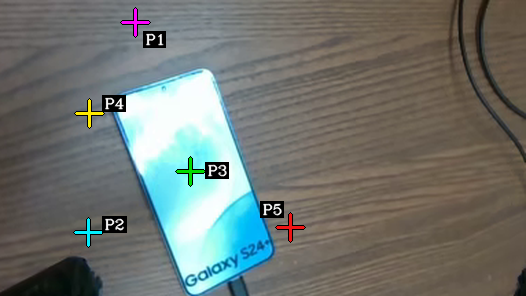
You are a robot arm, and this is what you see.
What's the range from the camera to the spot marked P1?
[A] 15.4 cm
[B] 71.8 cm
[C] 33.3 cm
[C] 33.3 cm
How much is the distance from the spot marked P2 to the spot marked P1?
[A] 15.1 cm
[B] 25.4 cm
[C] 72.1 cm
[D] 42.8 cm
[A] 15.1 cm
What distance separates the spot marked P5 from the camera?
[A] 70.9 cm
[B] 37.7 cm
[B] 37.7 cm
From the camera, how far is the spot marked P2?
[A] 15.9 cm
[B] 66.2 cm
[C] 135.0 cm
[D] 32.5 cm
[D] 32.5 cm
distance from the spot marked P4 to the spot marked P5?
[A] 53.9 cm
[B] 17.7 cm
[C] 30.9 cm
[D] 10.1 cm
[B] 17.7 cm
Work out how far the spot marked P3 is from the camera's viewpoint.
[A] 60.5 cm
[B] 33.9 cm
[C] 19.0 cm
[B] 33.9 cm
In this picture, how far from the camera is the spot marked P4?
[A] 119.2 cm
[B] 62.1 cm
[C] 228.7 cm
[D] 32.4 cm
[D] 32.4 cm
